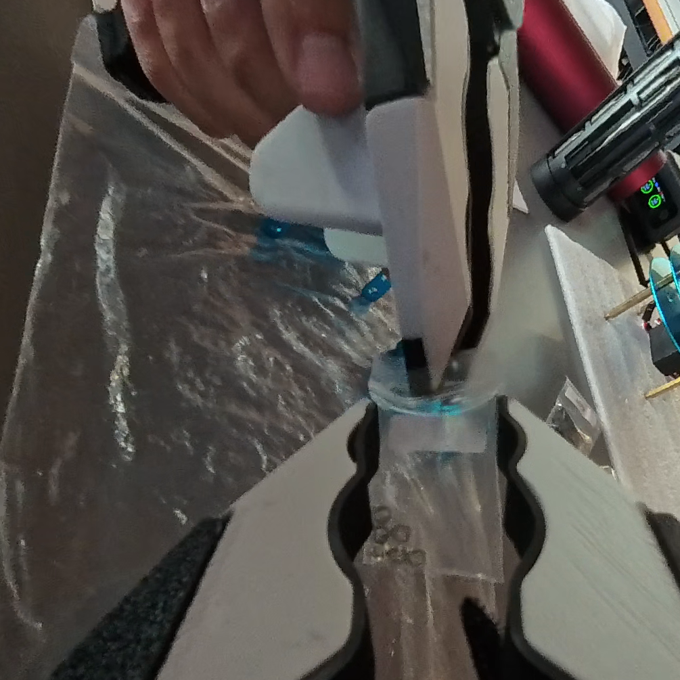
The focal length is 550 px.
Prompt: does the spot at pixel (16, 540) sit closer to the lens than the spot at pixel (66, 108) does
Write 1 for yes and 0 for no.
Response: 1

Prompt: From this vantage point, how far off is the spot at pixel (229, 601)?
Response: 7.6 cm.

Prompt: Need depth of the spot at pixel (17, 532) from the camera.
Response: 14.6 cm.

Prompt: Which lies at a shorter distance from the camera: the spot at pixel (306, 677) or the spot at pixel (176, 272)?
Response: The spot at pixel (306, 677).

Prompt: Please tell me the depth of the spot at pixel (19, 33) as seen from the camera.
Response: 23.6 cm.

